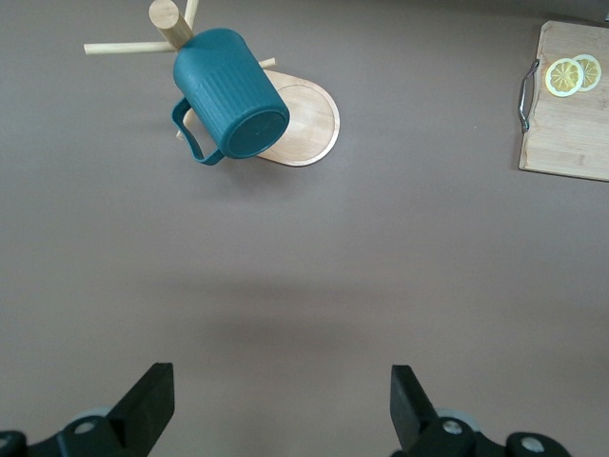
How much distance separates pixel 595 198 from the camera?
63.1 centimetres

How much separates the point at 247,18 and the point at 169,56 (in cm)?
13.8

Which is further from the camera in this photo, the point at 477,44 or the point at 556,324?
the point at 556,324

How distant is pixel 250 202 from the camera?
60.6cm

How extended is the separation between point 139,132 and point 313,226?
1.043 ft

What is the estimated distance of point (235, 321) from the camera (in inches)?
24.53

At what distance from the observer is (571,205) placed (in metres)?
0.630

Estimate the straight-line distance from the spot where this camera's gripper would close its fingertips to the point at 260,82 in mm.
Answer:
266

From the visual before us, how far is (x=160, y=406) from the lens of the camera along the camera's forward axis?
13.8 cm

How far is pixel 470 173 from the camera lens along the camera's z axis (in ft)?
2.026

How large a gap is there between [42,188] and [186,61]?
412 mm

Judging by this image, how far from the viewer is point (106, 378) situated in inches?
24.50

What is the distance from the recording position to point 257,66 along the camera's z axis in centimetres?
34.9

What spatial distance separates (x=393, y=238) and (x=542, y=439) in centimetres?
53.3

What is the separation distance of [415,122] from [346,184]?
152 millimetres

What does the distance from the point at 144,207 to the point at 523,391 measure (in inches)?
28.98

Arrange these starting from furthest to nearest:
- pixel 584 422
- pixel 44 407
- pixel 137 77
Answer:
pixel 584 422
pixel 44 407
pixel 137 77

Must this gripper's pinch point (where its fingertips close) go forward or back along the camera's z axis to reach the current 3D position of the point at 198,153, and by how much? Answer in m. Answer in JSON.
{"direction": "forward", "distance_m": 0.218}

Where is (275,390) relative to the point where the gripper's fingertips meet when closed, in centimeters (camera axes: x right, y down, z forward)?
(-4.5, 21.2, 47.3)

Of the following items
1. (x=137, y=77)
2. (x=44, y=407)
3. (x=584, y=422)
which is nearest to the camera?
(x=137, y=77)

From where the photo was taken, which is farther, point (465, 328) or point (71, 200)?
point (465, 328)

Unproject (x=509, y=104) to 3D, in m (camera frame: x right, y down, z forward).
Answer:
(0.337, -0.214, 0.610)

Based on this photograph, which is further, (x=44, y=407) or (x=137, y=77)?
(x=44, y=407)

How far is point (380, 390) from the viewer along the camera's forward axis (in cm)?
64.6

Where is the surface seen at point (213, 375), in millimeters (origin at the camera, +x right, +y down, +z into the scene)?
(-161, 245, 630)

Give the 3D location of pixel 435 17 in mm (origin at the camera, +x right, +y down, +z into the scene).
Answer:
(207, -348, 592)

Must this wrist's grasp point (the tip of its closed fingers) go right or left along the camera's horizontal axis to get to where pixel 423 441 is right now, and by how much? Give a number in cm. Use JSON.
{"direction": "right", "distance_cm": 4.2}
